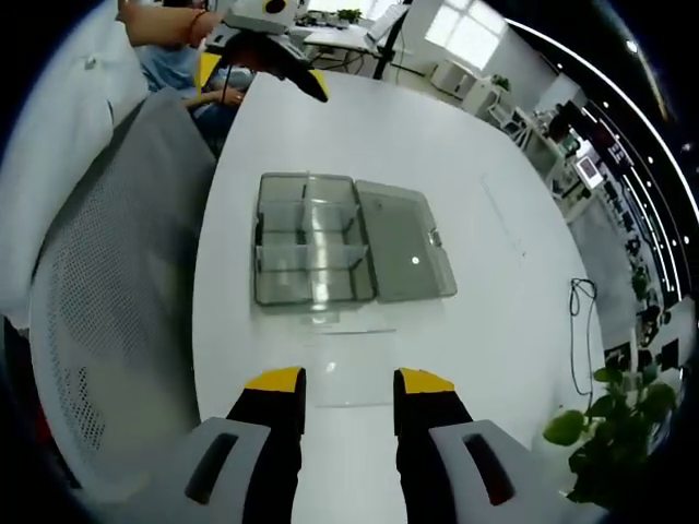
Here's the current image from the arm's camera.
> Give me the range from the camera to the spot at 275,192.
27.3 cm from the camera.
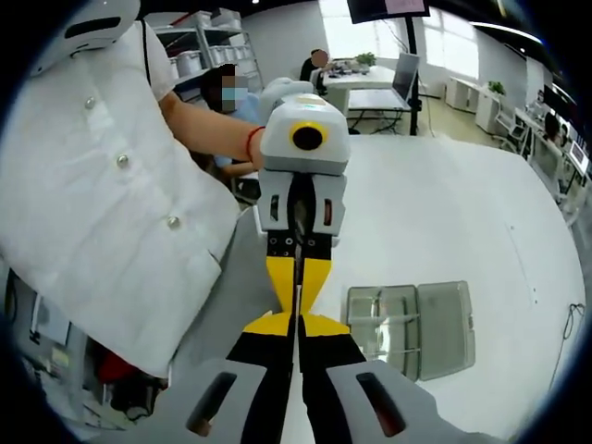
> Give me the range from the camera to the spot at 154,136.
16.1 cm from the camera.
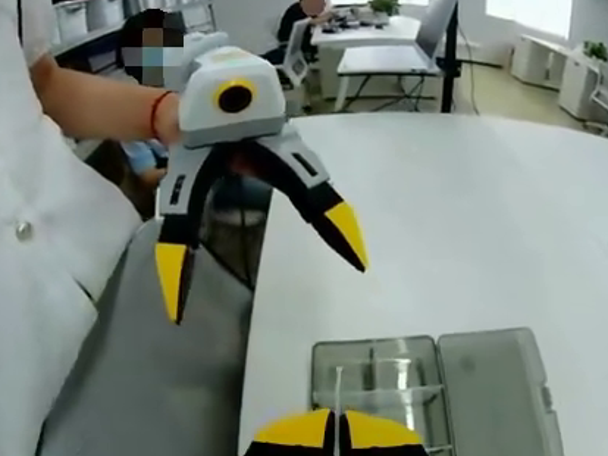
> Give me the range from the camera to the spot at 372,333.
31.5 cm from the camera.
